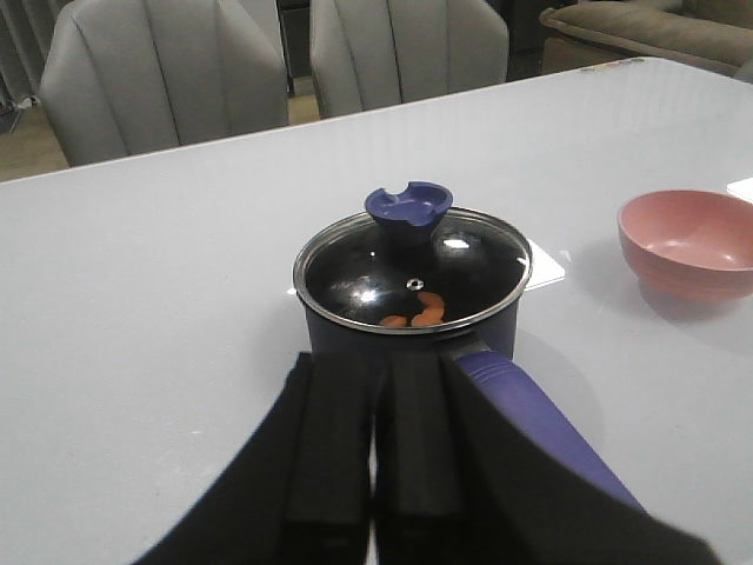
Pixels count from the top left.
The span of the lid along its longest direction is 17 cm.
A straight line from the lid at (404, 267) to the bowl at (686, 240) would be 31 cm long.
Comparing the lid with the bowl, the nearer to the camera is the lid.
